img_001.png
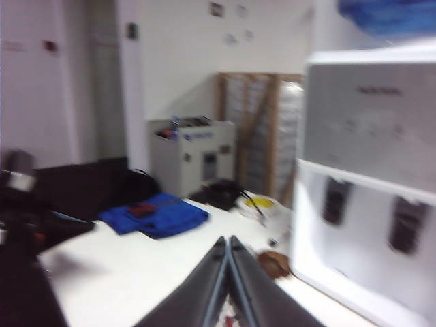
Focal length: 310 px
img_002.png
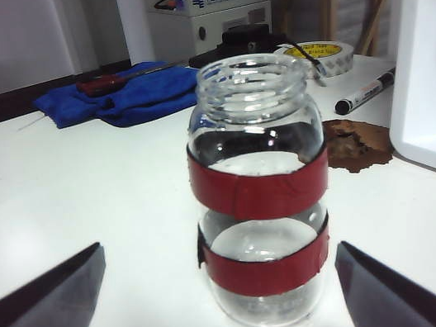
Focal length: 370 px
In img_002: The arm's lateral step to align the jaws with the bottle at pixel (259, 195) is 0.026 m right.
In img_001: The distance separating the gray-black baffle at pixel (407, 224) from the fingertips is 0.405 m.
